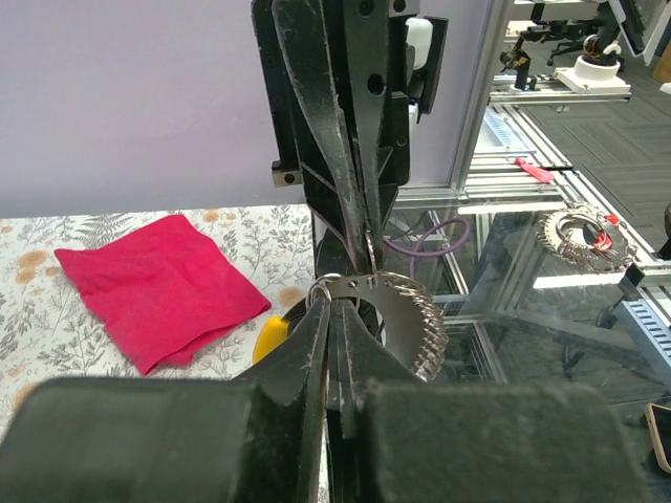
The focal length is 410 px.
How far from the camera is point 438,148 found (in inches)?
31.65

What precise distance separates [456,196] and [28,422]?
2.801 feet

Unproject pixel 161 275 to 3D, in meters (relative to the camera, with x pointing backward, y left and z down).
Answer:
(-0.621, 0.269, 0.028)

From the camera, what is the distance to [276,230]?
0.74m

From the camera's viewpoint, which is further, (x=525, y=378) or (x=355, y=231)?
(x=525, y=378)

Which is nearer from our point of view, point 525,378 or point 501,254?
point 525,378

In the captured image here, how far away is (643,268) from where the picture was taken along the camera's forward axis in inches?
25.79

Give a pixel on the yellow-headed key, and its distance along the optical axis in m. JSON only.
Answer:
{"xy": [269, 337], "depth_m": 0.176}

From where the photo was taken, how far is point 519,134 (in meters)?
1.03

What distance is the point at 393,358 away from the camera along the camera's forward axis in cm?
9.0

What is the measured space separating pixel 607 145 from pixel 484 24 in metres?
2.65

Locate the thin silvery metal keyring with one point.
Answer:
[356, 281]

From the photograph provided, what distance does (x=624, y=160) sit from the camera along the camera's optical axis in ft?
8.47

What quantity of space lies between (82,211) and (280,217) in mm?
418

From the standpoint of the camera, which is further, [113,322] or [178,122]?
[178,122]

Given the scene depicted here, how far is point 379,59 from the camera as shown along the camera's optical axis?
176mm

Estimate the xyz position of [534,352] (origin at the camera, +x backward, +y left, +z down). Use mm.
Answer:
(-562, -272, 133)

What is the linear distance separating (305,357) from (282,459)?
4.1 cm

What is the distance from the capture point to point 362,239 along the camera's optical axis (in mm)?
167
